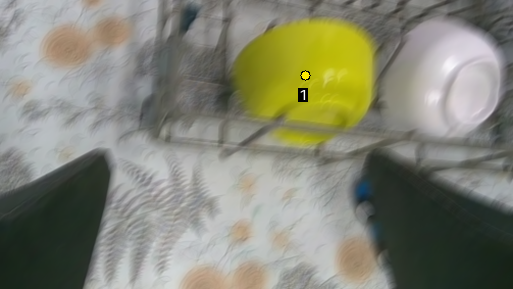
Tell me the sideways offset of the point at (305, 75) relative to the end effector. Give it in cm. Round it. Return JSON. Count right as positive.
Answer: {"right_cm": 4}
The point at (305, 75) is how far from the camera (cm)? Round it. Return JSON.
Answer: {"estimate_cm": 29}
